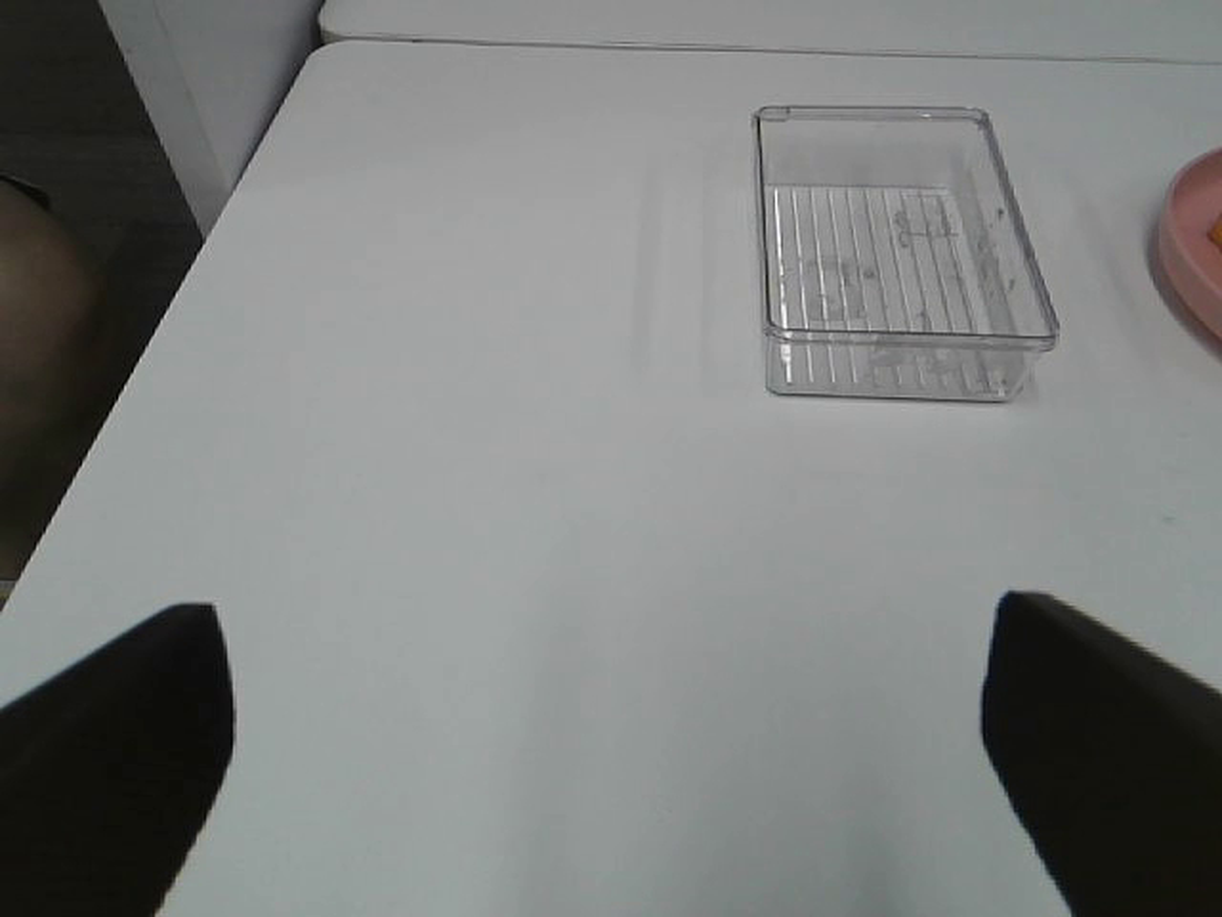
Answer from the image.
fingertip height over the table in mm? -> 245 mm.
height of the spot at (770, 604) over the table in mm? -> 0 mm.
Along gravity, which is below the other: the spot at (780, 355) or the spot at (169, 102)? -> The spot at (780, 355).
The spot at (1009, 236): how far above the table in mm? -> 37 mm.
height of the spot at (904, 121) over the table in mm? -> 39 mm.
